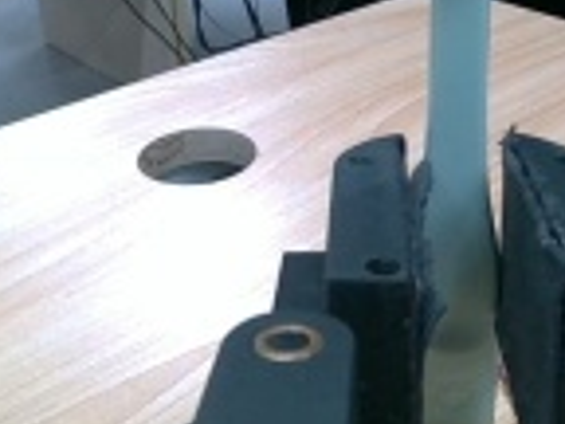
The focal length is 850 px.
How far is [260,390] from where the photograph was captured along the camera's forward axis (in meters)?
0.07

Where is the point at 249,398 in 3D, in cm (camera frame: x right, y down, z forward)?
(-0.2, 1.4, 6.6)

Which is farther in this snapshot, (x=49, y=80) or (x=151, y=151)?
(x=49, y=80)

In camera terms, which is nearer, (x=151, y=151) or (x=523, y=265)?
(x=523, y=265)

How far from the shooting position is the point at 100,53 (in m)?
1.92

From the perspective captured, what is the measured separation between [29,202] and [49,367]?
98 mm

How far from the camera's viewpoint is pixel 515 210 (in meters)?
0.09

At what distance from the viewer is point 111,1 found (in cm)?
176.8

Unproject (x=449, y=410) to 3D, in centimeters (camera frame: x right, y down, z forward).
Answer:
(2.2, 2.6, 11.1)

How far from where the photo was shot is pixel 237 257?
0.30 metres

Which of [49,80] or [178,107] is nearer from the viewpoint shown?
[178,107]

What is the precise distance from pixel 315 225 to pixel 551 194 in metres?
0.23

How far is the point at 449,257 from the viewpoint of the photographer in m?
0.11

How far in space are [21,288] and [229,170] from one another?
0.10m

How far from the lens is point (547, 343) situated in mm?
81

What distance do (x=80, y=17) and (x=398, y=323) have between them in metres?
1.94

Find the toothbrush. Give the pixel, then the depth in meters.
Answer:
[453, 84], 0.101 meters

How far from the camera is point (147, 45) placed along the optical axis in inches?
68.56
